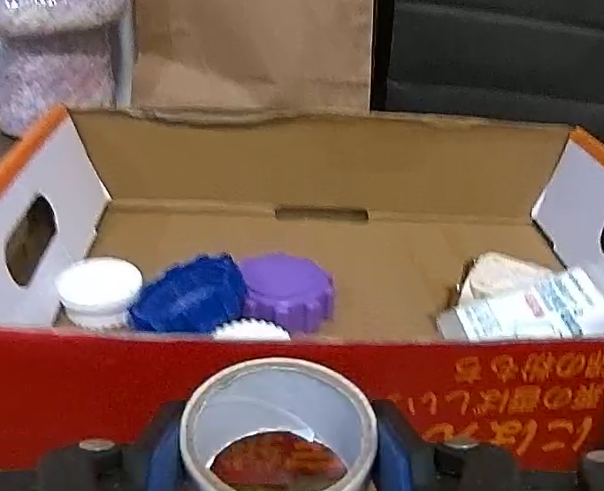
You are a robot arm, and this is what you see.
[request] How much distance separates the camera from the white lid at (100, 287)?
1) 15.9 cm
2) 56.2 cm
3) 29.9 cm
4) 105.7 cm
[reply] 3
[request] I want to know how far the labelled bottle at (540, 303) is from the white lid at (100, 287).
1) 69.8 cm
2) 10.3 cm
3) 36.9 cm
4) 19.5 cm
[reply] 4
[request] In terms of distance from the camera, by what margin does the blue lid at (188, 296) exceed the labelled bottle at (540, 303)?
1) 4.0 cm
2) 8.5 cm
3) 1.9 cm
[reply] 1
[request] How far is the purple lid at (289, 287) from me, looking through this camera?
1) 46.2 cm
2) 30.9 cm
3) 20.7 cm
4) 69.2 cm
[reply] 2
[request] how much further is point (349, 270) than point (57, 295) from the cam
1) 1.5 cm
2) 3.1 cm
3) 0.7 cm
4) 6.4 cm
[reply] 4
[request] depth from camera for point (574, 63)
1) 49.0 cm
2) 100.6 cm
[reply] 1
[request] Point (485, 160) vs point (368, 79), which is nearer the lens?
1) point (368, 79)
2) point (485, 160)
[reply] 2
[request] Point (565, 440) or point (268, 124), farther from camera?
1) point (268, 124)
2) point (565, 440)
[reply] 1
